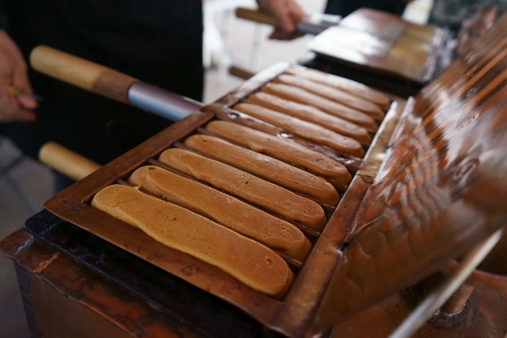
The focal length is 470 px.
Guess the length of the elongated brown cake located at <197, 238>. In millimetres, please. 135
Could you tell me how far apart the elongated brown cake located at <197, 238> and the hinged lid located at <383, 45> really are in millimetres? 417
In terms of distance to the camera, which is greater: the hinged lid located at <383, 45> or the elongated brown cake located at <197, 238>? hinged lid
